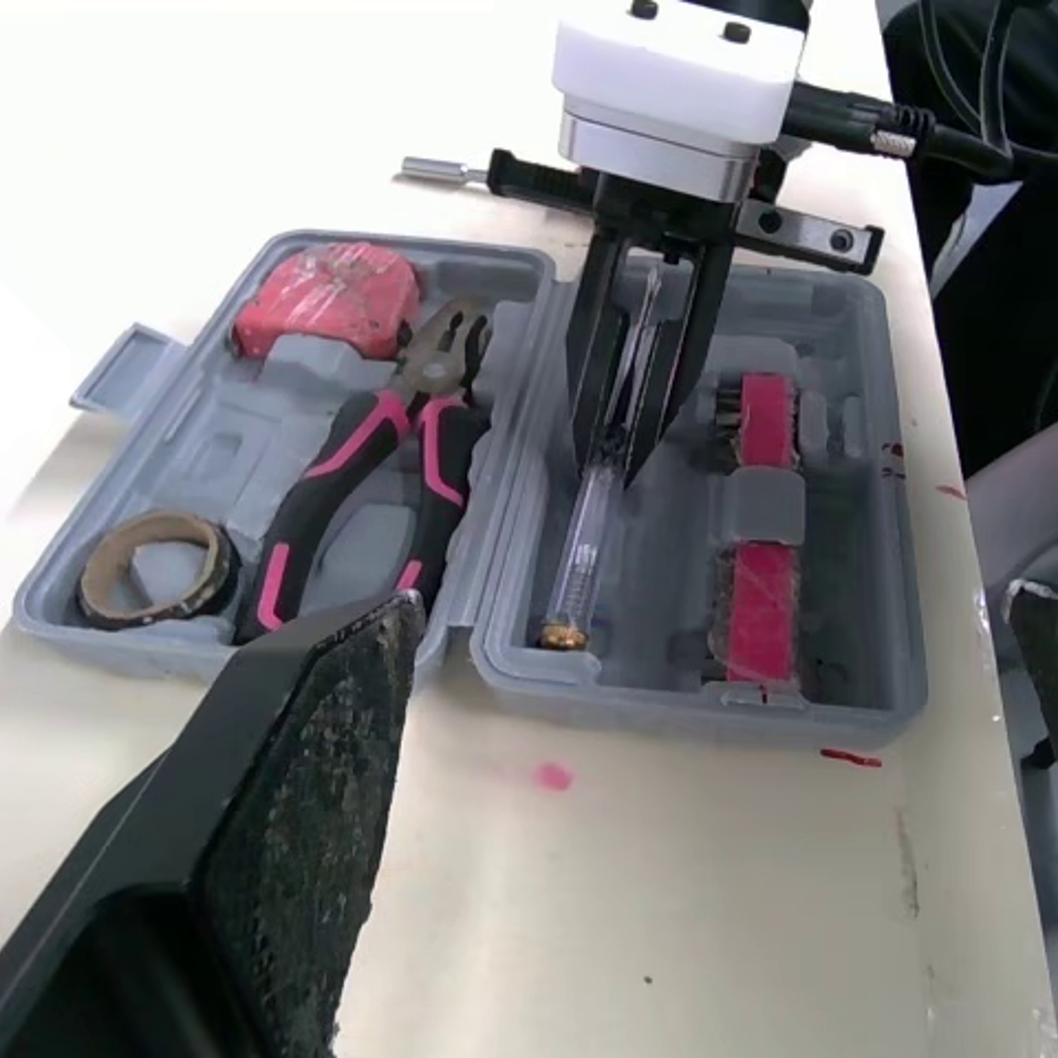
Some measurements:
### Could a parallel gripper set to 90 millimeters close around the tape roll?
Yes

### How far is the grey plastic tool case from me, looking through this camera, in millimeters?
About 283 millimeters

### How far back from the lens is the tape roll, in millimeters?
About 243 millimeters

